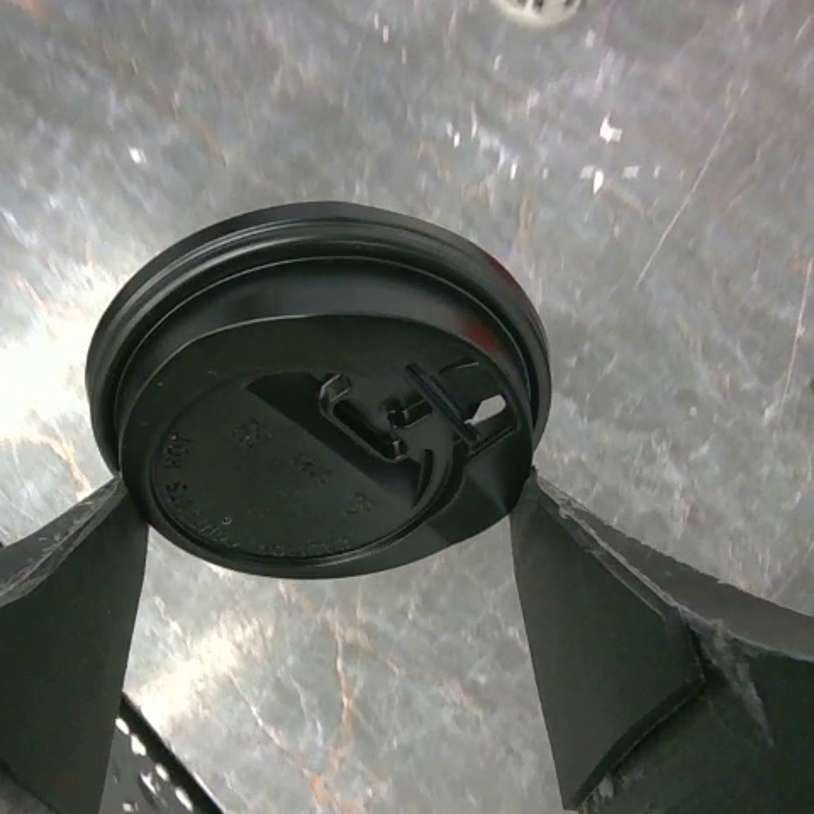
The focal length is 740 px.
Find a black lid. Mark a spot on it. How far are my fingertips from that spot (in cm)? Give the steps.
Where the fingertips would meet: at (331, 492), depth: about 15.0 cm
Black lid: at (319, 385), depth: about 12.3 cm
Forward = object depth - fingertip depth = 12.3 - 15.0 = -2.7 cm
Right of the fingertips: about -0.2 cm
Down from the fingertips: about -2.1 cm
Straight-line distance = sqrt(forward^2 + right^2 + down^2) = sqrt((-2.7)^2 + (-0.2)^2 + (-2.1)^2) = 3.4 cm
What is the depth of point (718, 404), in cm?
36.3
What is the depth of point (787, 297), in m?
0.365
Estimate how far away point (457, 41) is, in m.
0.353
